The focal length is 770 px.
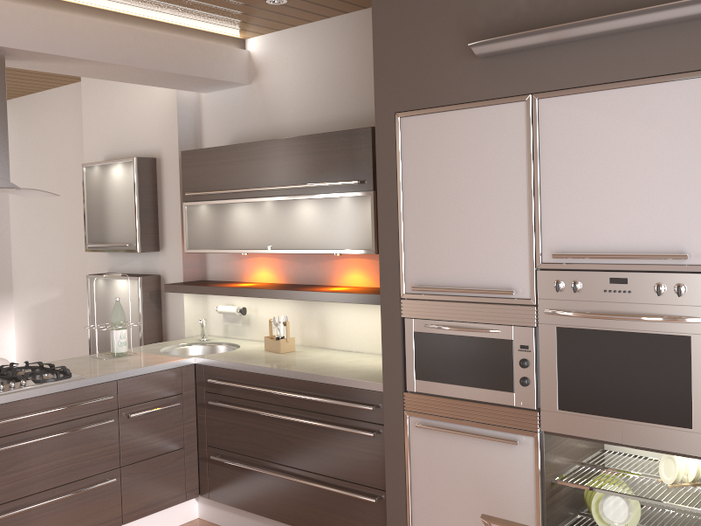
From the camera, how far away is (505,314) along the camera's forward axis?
9.61ft

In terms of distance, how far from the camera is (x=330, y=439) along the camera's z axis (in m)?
3.56

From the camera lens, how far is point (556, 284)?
277 cm

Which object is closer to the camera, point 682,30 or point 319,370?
point 682,30

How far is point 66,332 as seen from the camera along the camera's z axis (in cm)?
594

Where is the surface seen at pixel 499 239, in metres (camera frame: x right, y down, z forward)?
(0.56, -0.09, 2.93)

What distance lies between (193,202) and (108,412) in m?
1.32

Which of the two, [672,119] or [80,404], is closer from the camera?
[672,119]

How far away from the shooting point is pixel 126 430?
3796 mm

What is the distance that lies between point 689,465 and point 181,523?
259cm

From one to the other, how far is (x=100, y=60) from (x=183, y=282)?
59.7 inches

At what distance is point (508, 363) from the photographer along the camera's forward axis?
294 cm

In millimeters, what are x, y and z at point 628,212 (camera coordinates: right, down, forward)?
(930, -169, 2630)

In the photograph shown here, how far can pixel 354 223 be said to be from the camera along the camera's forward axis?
372 cm

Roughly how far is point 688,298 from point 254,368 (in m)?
2.08

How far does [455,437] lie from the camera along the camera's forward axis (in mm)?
3111

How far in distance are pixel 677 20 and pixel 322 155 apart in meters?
1.80

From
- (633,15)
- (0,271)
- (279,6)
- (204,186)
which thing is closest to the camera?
(633,15)

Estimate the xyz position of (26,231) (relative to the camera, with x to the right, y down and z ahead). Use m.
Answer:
(-2.66, -0.26, 6.24)

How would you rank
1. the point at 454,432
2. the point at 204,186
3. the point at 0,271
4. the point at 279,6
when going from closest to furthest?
the point at 454,432
the point at 279,6
the point at 204,186
the point at 0,271

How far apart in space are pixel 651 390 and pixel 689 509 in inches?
16.5

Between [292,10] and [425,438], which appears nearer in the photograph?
[425,438]

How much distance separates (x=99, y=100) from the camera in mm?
5235
